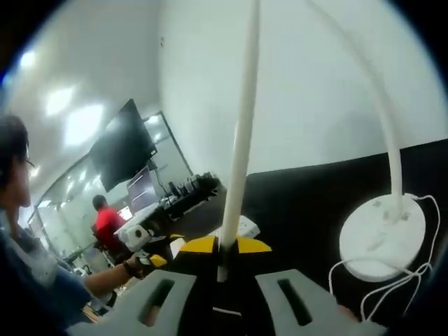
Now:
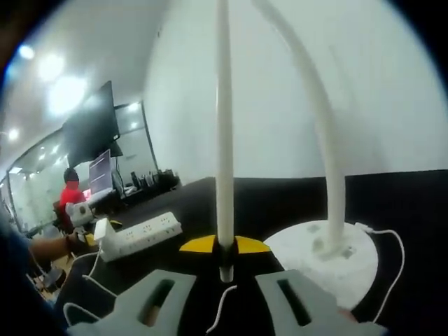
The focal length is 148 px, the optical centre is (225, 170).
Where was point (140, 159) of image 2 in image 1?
[172, 168]
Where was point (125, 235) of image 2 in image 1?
hidden
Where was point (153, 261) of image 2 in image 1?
hidden
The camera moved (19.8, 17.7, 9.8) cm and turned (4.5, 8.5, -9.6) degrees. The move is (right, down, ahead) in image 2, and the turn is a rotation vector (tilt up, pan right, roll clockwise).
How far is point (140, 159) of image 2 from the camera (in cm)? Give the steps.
Same point in image 1: (172, 168)
Lens distortion: too large to triangulate
Estimated depth ~ 249.5 cm
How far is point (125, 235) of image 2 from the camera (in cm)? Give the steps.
Same point in image 1: hidden, so can't triangulate
Estimated depth ~ 23.9 cm
